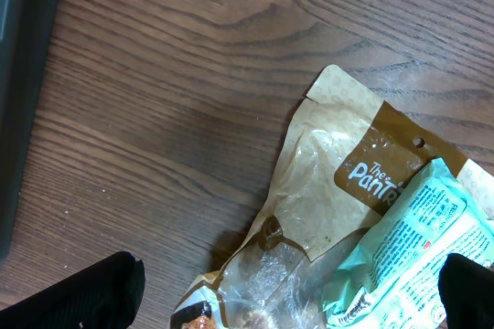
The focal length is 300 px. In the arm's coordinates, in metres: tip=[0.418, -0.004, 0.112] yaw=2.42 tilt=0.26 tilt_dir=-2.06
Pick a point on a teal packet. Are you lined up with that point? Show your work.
Teal packet: pixel (381, 292)
Spot straight below the gripper: (288, 190)
Gap right in the picture ≈ 0.055 m
Gap up in the picture ≈ -0.055 m
Picture right, in the arm's axes = (cos(yaw), sin(yaw)) = (cos(2.42), sin(2.42)) = (-0.751, 0.661)
Picture up, in the arm's axes = (-sin(yaw), cos(yaw)) = (-0.661, -0.751)
Move = gap right · picture right + gap up · picture up = 0.055 · (-0.751, 0.661) + (-0.055) · (-0.661, -0.751) = (-0.005, 0.078) m
New position = tip + move = (0.418, -0.004) + (-0.005, 0.078) = (0.413, 0.074) m
Length of the move = √((-0.005)² + 0.078²) = 0.078 m
Lined up (within 0.02 m)? 0.078 ≥ 0.02, so no
